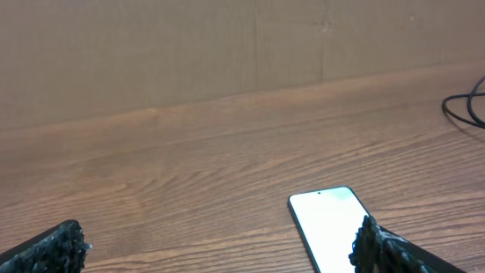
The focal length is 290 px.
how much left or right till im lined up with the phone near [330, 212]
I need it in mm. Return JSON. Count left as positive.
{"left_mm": -114}
